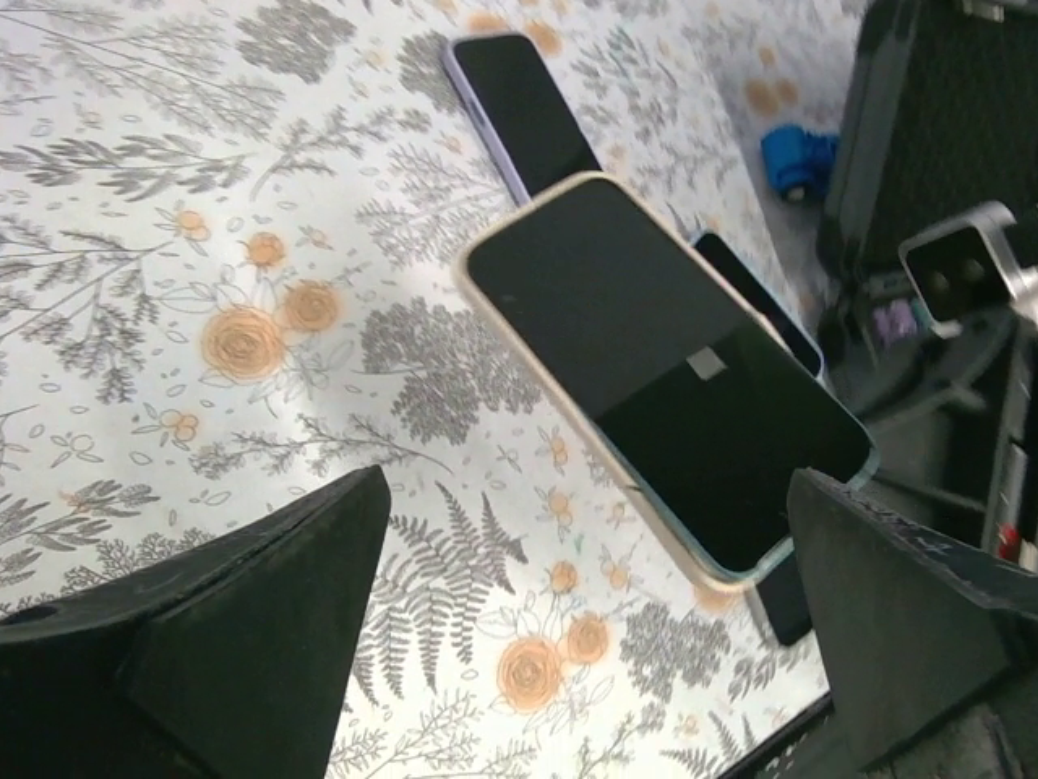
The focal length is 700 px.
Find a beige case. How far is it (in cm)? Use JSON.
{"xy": [698, 568], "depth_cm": 21.4}
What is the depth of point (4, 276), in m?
0.318
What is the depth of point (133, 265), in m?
0.346
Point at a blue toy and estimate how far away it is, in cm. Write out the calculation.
Position in the image: (798, 150)
Opposite edges: (799, 127), (799, 200)
Size in the image = 200 - 127 = 73 px
Physical size ≈ 6.0 cm
Depth = focal length · physical size / size in the image = 700 · 6.0 / 73 = 57.5 cm
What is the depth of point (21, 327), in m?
0.317
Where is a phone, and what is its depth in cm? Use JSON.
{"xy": [492, 64], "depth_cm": 47.7}
